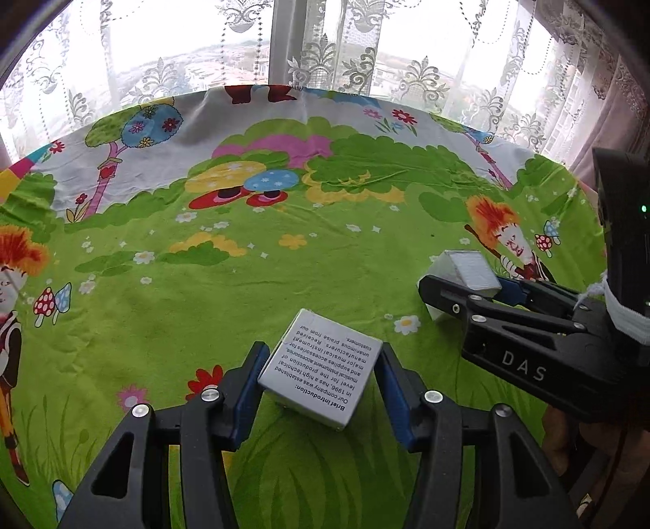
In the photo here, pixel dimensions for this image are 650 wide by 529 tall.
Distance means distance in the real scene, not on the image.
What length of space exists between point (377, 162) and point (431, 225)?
10.7cm

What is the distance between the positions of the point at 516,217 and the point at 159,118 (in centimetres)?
54.3

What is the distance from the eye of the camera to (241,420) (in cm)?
7.2

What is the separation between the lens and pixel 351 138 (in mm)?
289

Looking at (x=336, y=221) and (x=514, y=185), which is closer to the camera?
(x=336, y=221)

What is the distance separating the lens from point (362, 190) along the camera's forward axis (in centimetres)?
24.4

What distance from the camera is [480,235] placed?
0.24m

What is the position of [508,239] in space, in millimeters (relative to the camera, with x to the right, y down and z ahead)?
(232, -52, 243)

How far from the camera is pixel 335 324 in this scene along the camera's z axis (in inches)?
4.30

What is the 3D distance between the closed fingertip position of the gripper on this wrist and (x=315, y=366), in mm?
33

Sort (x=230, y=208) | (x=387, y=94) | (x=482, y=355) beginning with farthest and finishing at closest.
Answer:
1. (x=387, y=94)
2. (x=230, y=208)
3. (x=482, y=355)

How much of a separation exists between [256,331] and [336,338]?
61 mm

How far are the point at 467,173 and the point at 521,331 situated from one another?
32.6cm

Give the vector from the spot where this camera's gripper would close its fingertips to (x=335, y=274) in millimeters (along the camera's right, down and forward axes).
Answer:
(11, -40, 48)

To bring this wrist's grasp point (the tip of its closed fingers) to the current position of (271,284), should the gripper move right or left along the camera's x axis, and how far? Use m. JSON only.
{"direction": "left", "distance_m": 0.033}

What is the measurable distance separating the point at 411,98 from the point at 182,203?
1.399 ft

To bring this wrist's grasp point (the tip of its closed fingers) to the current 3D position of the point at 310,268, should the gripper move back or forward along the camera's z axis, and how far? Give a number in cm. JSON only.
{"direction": "forward", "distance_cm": 4.8}

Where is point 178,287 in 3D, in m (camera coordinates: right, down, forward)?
(-0.099, 0.004, 0.155)

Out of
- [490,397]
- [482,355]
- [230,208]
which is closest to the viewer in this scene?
[482,355]

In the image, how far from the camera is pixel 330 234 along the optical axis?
202mm

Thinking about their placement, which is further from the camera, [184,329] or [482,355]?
[184,329]

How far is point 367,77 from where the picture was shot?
1.017ft

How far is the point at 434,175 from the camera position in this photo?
0.926 feet

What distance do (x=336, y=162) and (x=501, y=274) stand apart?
0.22 meters

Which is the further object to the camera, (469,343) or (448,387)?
(448,387)

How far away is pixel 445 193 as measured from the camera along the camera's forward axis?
0.27 m

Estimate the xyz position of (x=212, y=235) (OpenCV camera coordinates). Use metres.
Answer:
(-0.087, -0.037, 0.187)
